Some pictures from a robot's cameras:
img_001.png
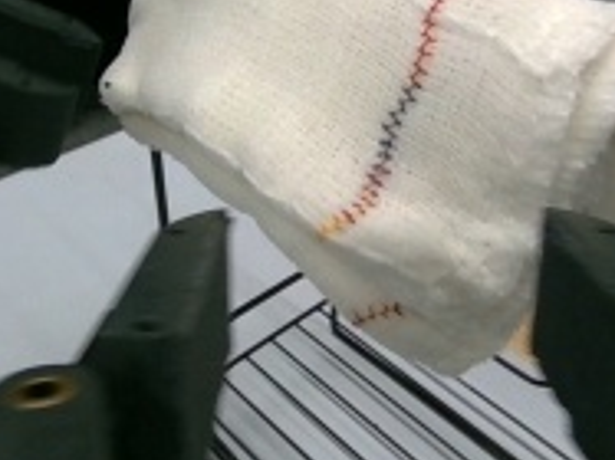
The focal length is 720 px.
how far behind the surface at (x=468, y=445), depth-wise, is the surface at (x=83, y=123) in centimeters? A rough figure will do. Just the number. 152
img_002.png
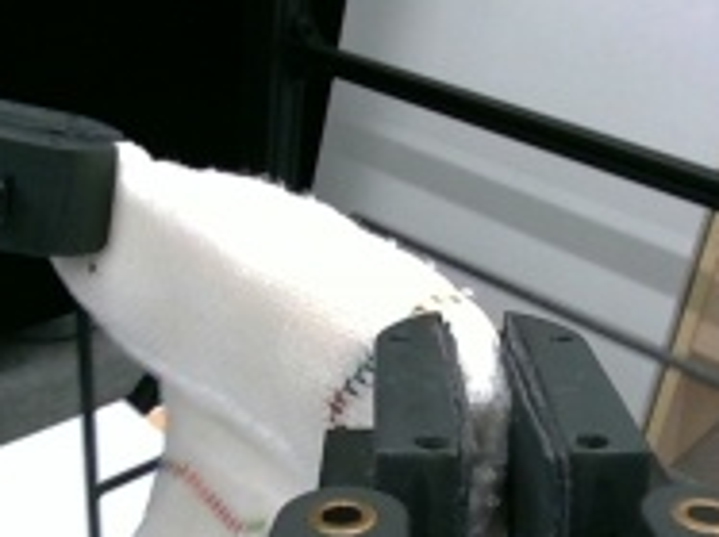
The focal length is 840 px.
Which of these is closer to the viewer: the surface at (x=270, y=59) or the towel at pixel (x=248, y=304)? towel at pixel (x=248, y=304)
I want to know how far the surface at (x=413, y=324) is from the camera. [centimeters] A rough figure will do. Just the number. 11
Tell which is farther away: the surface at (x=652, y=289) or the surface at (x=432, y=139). surface at (x=432, y=139)
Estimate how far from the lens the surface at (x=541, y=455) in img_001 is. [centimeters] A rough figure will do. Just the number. 37
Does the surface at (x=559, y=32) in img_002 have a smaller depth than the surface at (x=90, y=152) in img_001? No.
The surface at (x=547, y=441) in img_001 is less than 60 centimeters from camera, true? Yes.
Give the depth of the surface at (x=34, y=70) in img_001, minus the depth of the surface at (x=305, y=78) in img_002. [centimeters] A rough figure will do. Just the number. -129
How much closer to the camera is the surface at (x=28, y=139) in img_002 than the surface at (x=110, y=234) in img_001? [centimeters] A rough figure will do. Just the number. 34
